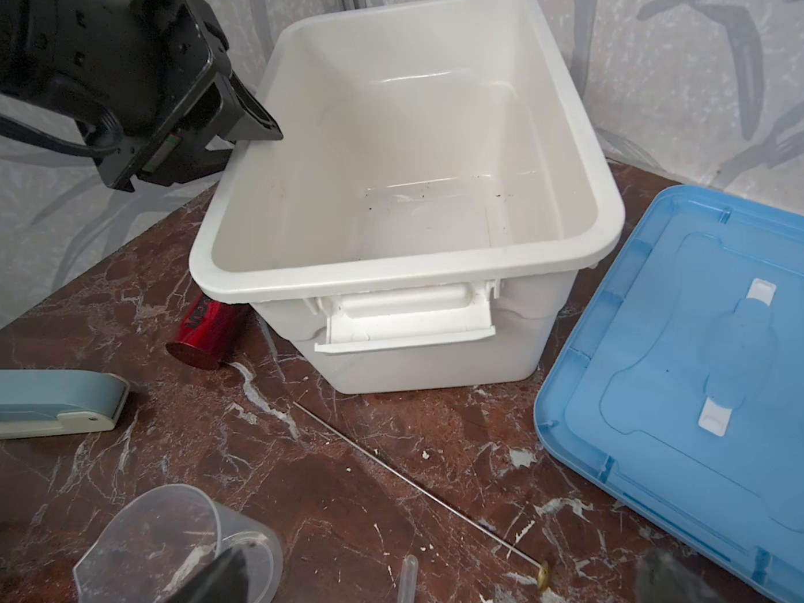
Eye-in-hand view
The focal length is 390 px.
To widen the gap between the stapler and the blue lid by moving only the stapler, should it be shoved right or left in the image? Left
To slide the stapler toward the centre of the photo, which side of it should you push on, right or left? Left
